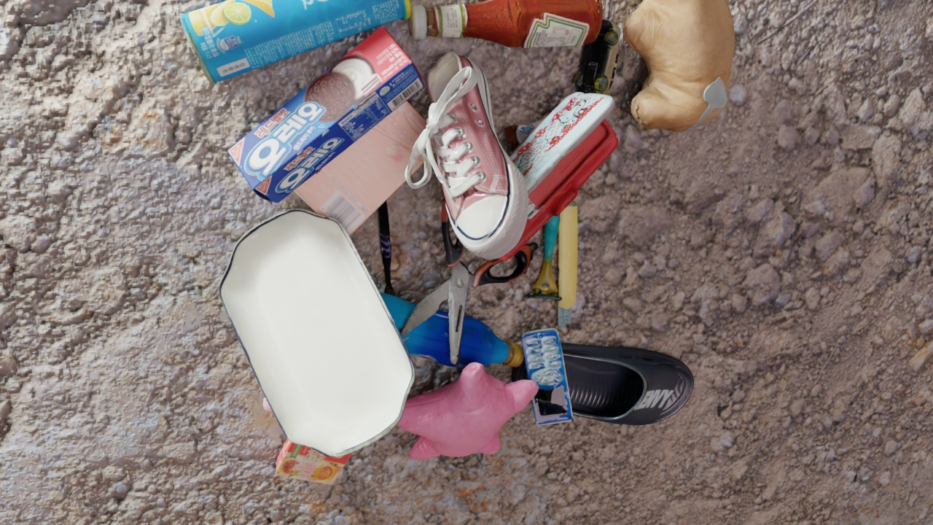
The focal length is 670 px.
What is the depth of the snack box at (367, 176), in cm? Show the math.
Edge pixels: (313, 210), (423, 119)
Real span across the view ≈ 15.8 cm
Span in the image = √((423 - 313)² + (210 - 119)²) = 143 px
Depth = focal length · real span / span in the image = 670 · 15.8 / 143 = 74.0 cm
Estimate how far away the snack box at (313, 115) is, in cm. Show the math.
Edge pixels: (246, 182), (406, 53)
Real span across the view ≈ 21.1 cm
Span in the image = √((406 - 246)² + (182 - 53)²) = 206 px
Depth = focal length · real span / span in the image = 670 · 21.1 / 206 = 68.6 cm
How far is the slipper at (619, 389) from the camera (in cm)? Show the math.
Edge pixels: (567, 380), (693, 388)
Real span across the view ≈ 16.8 cm
Span in the image = √((693 - 567)² + (388 - 380)²) = 126 px
Depth = focal length · real span / span in the image = 670 · 16.8 / 126 = 89.3 cm
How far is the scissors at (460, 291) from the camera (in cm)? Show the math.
Edge pixels: (446, 208), (402, 340)
Real span across the view ≈ 16.2 cm
Span in the image = √((446 - 402)² + (340 - 208)²) = 139 px
Depth = focal length · real span / span in the image = 670 · 16.2 / 139 = 78.1 cm
